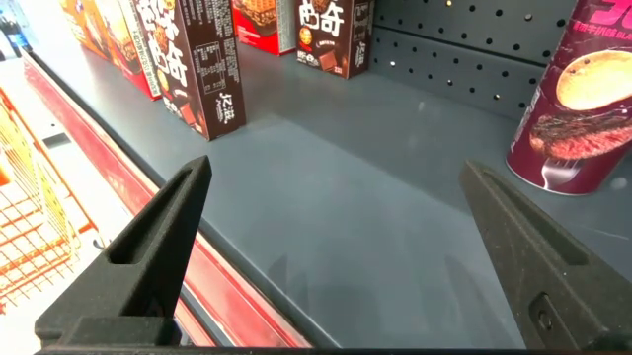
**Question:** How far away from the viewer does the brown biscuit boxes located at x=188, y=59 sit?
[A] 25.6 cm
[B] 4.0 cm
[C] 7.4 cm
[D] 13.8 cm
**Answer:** [A] 25.6 cm

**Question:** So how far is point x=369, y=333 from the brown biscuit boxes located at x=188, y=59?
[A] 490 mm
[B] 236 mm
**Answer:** [B] 236 mm

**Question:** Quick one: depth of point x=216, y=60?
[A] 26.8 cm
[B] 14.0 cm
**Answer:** [A] 26.8 cm

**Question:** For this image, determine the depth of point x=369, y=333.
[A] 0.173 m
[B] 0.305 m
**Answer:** [A] 0.173 m

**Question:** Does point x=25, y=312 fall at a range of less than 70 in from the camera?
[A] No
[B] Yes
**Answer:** [B] Yes

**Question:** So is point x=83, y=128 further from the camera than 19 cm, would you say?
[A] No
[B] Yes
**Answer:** [B] Yes

